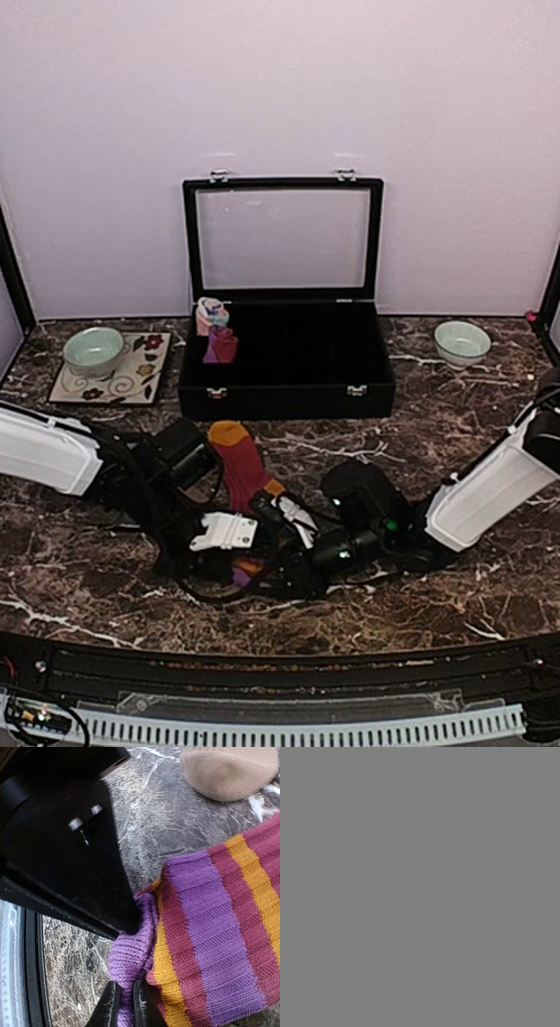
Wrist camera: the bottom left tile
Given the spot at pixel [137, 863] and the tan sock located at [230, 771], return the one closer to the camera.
the tan sock located at [230, 771]
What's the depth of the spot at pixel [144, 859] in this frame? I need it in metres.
0.130 metres
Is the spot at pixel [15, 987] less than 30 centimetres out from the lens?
yes
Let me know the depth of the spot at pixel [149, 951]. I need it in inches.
3.6 inches
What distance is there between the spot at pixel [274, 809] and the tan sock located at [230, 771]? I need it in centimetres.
3.3 centimetres
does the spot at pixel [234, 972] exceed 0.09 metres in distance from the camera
no
